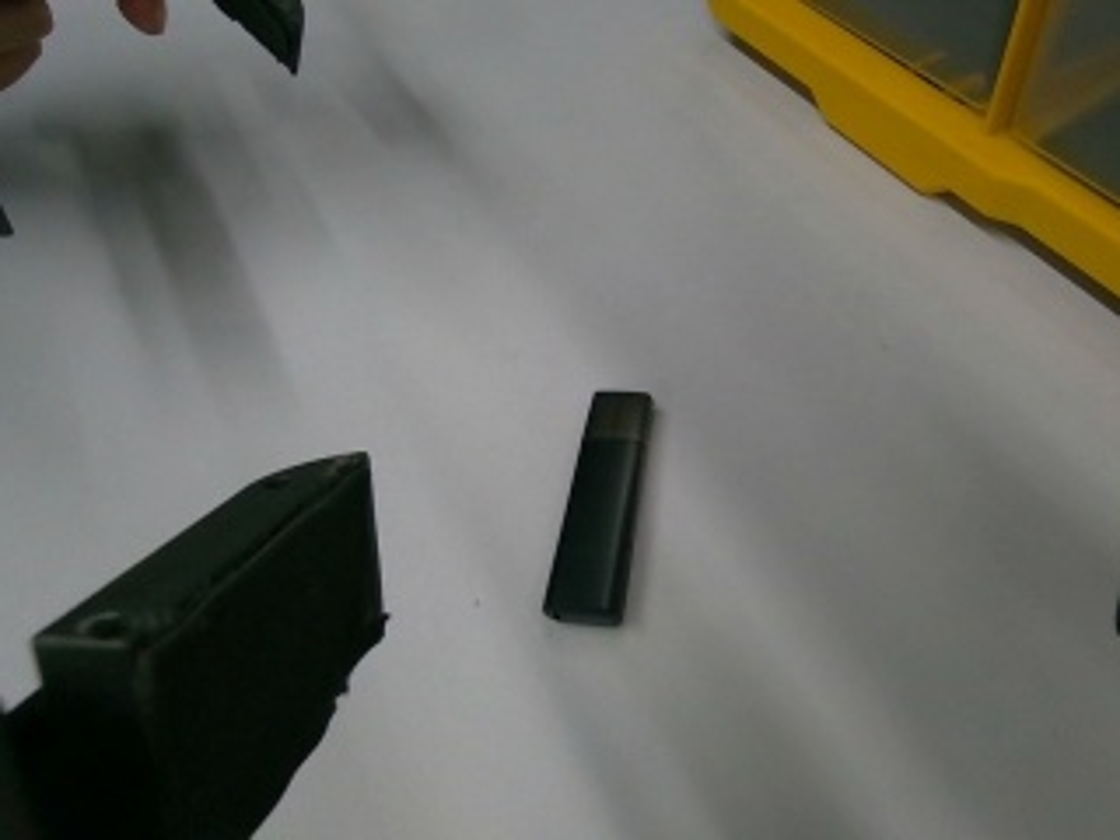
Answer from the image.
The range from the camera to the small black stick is 18.3 centimeters.
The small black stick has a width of 1.6 centimeters.
